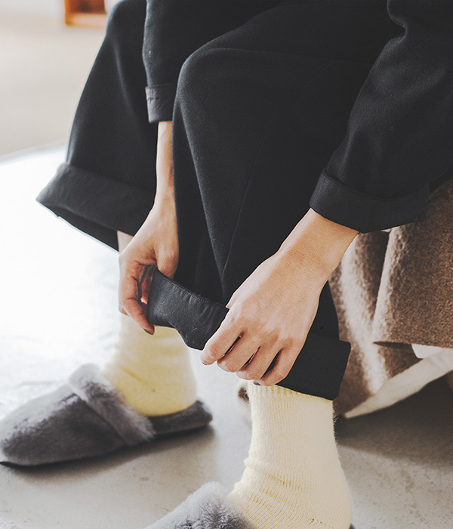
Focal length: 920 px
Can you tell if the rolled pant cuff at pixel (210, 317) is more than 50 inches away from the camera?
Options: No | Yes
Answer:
No
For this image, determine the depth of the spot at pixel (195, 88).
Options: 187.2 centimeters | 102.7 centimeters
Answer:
102.7 centimeters
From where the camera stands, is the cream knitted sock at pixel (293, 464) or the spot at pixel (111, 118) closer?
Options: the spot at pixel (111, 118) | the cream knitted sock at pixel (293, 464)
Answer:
the cream knitted sock at pixel (293, 464)
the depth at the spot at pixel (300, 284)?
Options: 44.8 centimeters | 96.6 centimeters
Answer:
96.6 centimeters
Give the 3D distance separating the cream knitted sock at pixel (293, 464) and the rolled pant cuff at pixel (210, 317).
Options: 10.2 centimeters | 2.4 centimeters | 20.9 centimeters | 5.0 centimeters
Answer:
20.9 centimeters
